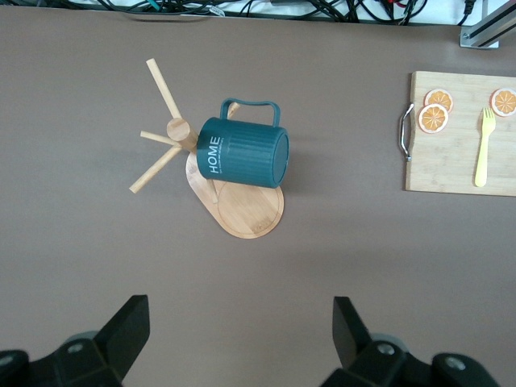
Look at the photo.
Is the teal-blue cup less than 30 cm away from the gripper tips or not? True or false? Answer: true
